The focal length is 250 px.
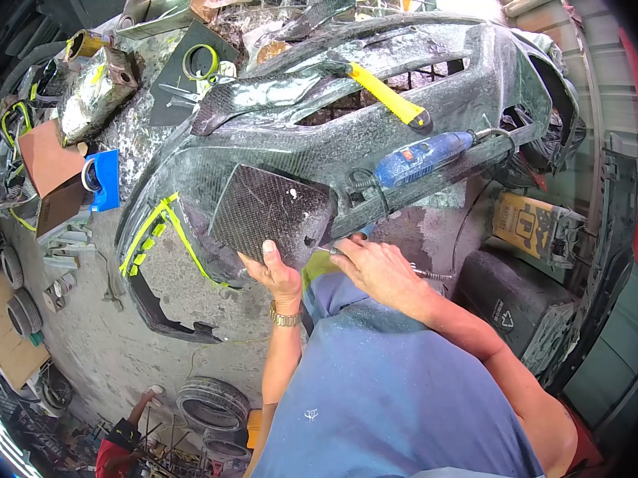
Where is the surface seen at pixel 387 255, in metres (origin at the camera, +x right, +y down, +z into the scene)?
(0.093, 0.022, 0.325)

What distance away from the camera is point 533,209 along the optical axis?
3.178 ft

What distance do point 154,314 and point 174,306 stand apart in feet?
3.493

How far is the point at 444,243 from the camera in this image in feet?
4.718

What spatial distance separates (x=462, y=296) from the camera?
1415 millimetres

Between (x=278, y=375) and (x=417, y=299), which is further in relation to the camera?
(x=278, y=375)

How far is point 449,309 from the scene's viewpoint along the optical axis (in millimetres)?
303

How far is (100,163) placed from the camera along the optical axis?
16.13 inches

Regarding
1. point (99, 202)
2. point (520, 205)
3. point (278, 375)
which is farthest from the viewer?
point (520, 205)

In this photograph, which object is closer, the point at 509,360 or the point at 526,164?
the point at 509,360

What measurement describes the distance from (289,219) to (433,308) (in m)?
0.232

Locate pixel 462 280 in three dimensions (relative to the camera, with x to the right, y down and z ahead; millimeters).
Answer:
(983, 286, 1455)

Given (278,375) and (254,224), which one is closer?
(254,224)

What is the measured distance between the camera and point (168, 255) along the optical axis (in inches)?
54.82

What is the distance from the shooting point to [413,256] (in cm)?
146.2

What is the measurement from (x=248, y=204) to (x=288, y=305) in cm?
16.3

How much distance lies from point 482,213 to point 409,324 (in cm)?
148.2

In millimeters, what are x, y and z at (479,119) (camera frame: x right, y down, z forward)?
(309, -225, 351)

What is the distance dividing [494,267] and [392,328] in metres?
1.304

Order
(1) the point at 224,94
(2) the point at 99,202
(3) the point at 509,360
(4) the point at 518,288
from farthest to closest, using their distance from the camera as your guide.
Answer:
(4) the point at 518,288
(2) the point at 99,202
(1) the point at 224,94
(3) the point at 509,360

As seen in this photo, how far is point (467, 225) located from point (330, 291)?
136.4 centimetres

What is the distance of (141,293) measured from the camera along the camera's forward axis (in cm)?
59.0

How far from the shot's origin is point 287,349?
364 mm
